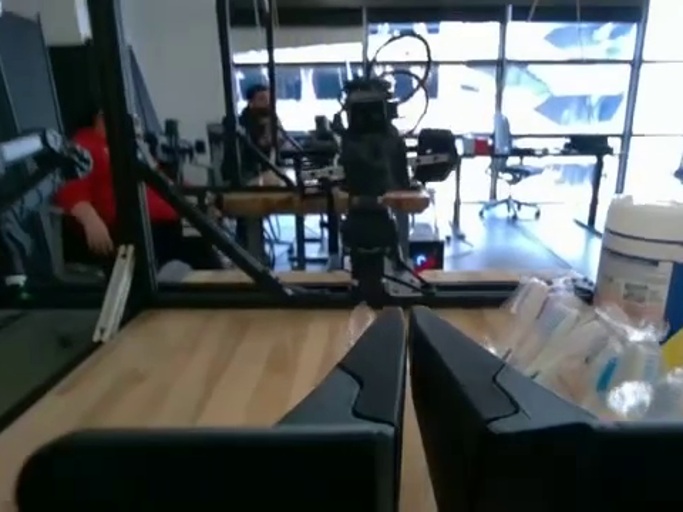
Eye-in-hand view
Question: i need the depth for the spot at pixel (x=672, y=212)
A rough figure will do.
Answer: 0.4 m.

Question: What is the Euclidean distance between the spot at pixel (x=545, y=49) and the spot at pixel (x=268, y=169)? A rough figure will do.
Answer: 3.3 m.

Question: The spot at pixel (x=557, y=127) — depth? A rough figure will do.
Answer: 4.2 m.

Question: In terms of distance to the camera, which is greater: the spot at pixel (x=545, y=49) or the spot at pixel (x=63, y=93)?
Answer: The spot at pixel (x=545, y=49).

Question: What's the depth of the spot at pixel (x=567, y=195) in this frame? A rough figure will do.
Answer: 4.1 m.

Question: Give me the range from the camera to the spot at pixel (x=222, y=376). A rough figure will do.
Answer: 0.6 m.

